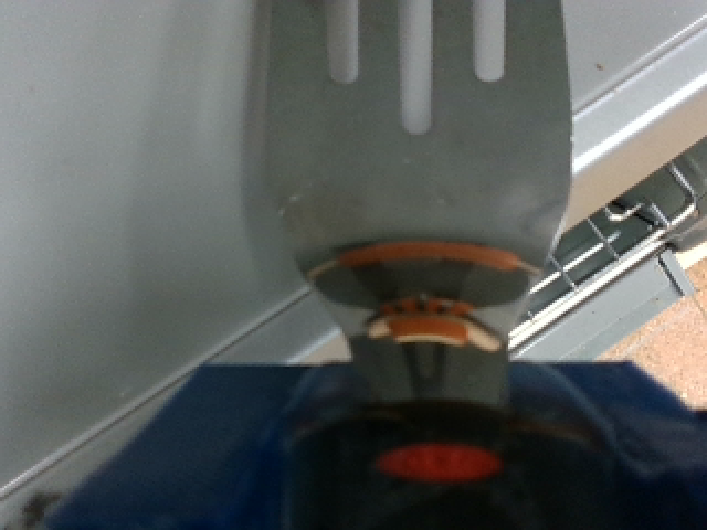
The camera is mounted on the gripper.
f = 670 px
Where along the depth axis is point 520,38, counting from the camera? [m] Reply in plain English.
I'd estimate 0.105 m.
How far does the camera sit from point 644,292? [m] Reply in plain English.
I'd estimate 0.293 m.
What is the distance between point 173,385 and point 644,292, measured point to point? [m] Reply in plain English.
That's roughly 0.233 m.
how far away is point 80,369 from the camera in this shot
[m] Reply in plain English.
It's about 0.119 m away.
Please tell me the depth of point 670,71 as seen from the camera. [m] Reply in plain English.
Roughly 0.124 m.
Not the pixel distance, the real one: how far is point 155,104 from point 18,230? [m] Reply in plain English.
I get 0.033 m.
